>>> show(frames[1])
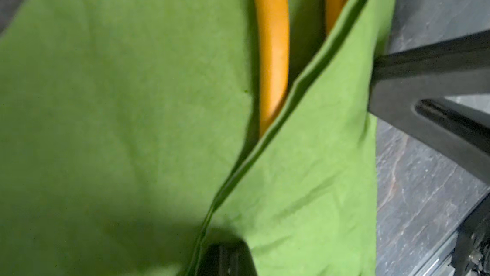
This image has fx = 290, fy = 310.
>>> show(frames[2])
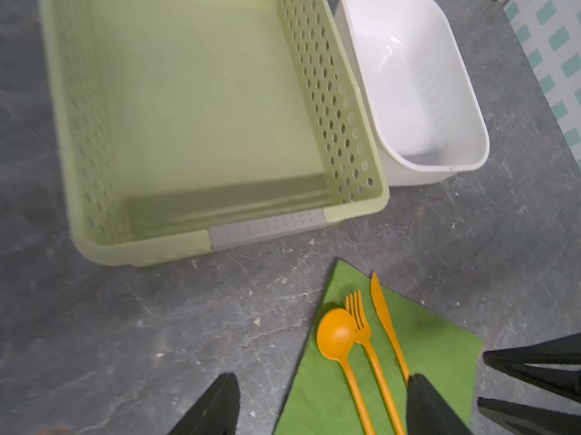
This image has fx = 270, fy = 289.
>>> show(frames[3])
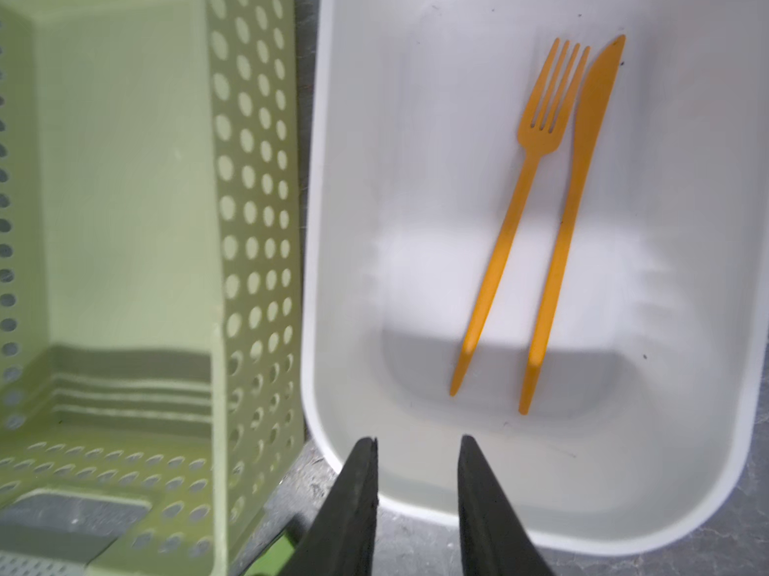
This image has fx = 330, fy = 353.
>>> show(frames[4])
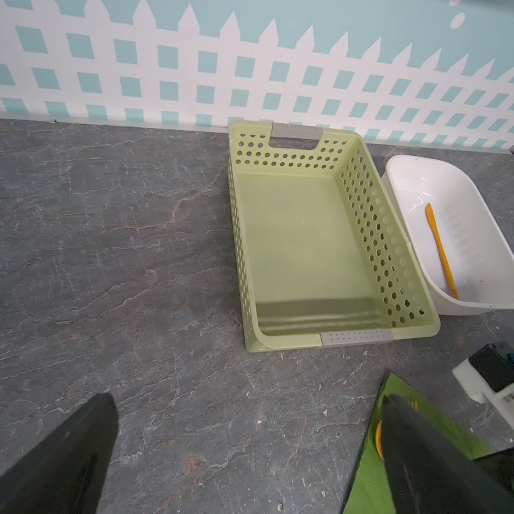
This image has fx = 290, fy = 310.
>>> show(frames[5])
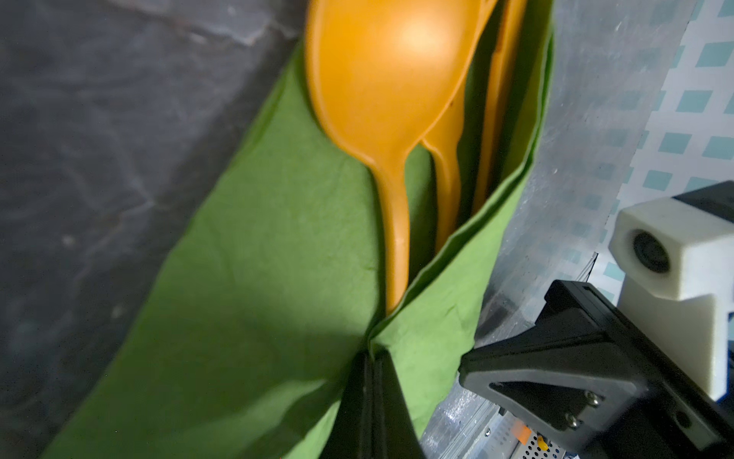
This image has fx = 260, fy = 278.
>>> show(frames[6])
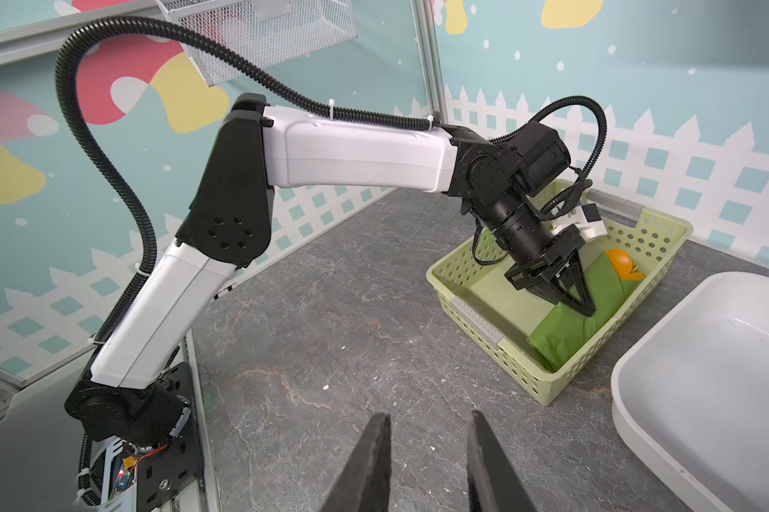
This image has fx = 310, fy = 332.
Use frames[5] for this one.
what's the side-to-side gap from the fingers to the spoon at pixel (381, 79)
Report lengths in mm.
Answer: right by 3
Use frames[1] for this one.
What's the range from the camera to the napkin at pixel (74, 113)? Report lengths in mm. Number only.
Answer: 58
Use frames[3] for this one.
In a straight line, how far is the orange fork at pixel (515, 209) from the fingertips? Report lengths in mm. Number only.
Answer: 128
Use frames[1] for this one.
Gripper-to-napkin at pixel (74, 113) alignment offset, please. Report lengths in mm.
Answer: left by 30; up by 58
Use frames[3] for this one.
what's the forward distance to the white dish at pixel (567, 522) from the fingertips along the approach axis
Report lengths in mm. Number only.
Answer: 12
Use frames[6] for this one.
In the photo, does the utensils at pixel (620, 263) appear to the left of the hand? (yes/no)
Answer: no
